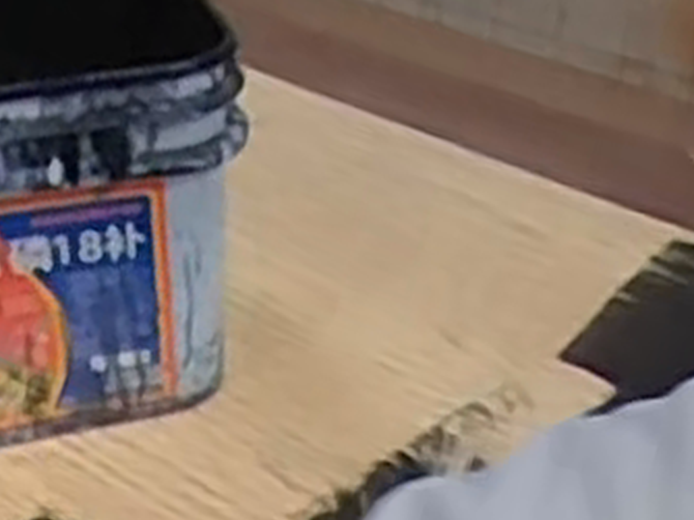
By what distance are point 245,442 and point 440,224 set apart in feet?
0.831

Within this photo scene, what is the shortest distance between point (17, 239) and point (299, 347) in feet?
0.648

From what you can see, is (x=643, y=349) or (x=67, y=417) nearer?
(x=67, y=417)

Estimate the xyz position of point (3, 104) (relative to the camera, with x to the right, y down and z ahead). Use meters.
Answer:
(-0.153, -0.069, 0.674)

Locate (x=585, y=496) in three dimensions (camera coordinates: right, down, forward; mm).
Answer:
(61, 61, 375)

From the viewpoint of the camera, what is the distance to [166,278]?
2.445ft

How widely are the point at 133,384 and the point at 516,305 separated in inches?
9.95

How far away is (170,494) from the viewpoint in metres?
0.737

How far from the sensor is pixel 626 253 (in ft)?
3.108

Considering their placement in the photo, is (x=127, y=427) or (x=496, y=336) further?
(x=496, y=336)

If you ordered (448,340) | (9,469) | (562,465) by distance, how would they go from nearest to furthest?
(562,465) < (9,469) < (448,340)

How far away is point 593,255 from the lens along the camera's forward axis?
3.102ft

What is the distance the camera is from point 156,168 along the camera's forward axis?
2.321ft

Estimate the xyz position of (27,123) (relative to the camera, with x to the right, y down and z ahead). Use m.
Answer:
(-0.144, -0.061, 0.681)

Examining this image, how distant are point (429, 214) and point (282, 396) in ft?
0.719

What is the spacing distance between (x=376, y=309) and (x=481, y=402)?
10.3 centimetres

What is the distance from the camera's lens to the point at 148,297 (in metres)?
0.747

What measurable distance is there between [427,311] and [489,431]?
11.4cm

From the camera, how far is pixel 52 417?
0.765 metres

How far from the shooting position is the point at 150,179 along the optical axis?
0.708 m

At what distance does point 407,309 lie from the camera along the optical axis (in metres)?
0.874

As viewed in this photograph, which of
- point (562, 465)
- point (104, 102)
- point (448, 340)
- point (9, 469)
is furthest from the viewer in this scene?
point (448, 340)
